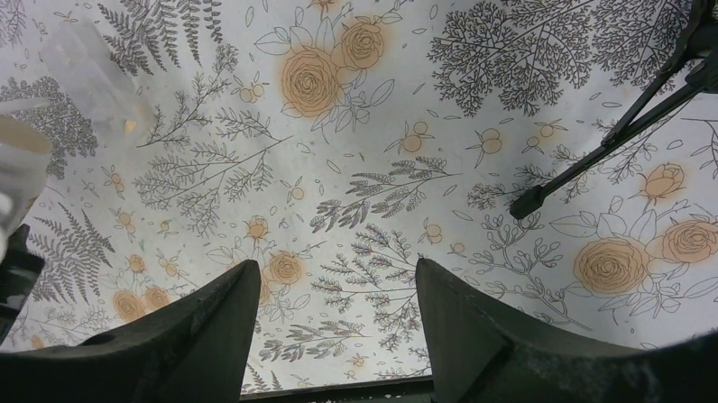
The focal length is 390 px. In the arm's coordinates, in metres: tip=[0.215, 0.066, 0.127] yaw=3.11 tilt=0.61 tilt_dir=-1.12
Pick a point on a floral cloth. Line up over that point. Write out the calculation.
Floral cloth: at (363, 119)
Going straight down, the gripper lands at: (397, 188)
Offset right in the image: about -0.024 m
Offset up in the image: about 0.044 m
Image right, in the arm's axes = (cos(yaw), sin(yaw)) = (cos(3.11), sin(3.11)) = (-1.000, 0.032)
Image up, in the arm's axes = (-sin(yaw), cos(yaw)) = (-0.032, -1.000)
Move = offset right * image right + offset up * image up = -0.024 * (-1.000, 0.032) + 0.044 * (-0.032, -1.000) = (0.023, -0.045) m
Goal = tip + move = (0.215, 0.066) + (0.023, -0.045) = (0.238, 0.021) m
Distance to move = sqrt(0.023^2 + (-0.045)^2) = 0.051 m
Lined up before the move (within 0.02 m)? 0.051 >= 0.02, so no
